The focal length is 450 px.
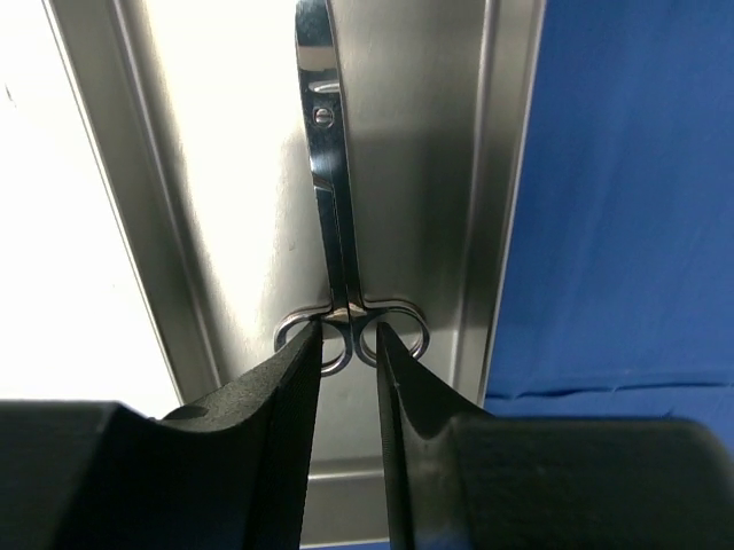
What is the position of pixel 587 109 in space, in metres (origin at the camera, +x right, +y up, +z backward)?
(0.059, 0.045, -0.118)

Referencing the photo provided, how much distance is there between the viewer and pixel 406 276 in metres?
0.143

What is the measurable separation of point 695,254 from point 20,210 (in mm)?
206

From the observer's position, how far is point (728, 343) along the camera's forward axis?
0.164m

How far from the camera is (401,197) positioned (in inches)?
5.06

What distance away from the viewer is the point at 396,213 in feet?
0.430

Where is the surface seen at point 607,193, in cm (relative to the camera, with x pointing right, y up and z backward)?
(7.1, 2.5, -13.1)

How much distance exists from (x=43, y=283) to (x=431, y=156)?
12.5cm

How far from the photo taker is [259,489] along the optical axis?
71 mm

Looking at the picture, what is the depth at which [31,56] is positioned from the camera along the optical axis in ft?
0.348

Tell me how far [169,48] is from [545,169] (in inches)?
4.03

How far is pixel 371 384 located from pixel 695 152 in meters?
0.125

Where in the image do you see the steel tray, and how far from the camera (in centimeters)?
[424,172], 12.5 centimeters

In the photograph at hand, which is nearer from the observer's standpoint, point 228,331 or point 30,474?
point 30,474

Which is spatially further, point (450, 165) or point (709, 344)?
point (709, 344)

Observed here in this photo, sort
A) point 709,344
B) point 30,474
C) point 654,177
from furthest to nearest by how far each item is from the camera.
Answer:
point 709,344
point 654,177
point 30,474

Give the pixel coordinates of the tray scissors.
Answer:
(333, 206)

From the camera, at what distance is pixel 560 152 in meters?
0.124

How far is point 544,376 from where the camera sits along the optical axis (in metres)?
0.169
